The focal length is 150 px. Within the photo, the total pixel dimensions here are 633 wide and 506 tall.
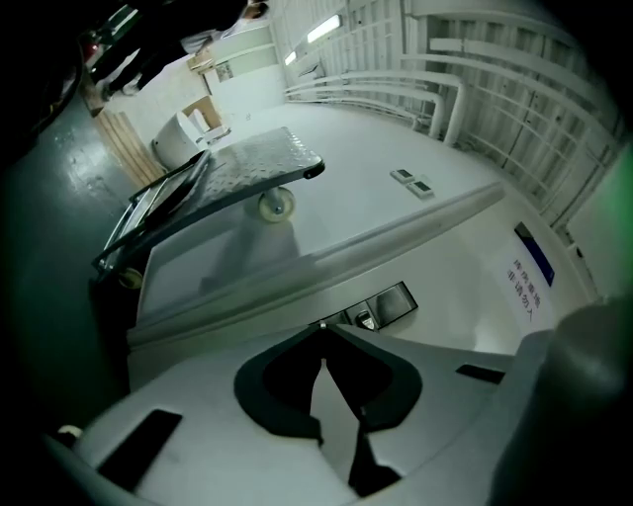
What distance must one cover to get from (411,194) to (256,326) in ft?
2.21

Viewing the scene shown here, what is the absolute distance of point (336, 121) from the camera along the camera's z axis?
3.914 ft

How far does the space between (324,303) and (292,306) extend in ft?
0.25

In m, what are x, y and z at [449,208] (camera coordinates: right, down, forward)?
(0.452, -0.157, 0.411)

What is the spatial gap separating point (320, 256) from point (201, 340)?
406 mm

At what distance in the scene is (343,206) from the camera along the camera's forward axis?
512 mm

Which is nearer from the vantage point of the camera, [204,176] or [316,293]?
[316,293]

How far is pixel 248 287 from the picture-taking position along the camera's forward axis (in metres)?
0.38

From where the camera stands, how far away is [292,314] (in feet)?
1.05

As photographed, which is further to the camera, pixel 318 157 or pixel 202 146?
pixel 202 146

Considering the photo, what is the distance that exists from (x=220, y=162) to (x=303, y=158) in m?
0.38

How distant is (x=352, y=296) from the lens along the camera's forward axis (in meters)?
0.32

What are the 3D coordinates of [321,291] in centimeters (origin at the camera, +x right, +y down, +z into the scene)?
(0.6, 8.9, 34.1)

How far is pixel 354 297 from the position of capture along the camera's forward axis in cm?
31.9

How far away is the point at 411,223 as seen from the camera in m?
0.40

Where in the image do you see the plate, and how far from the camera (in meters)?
[384,306], 0.292 meters

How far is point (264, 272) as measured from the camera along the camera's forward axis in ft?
1.31
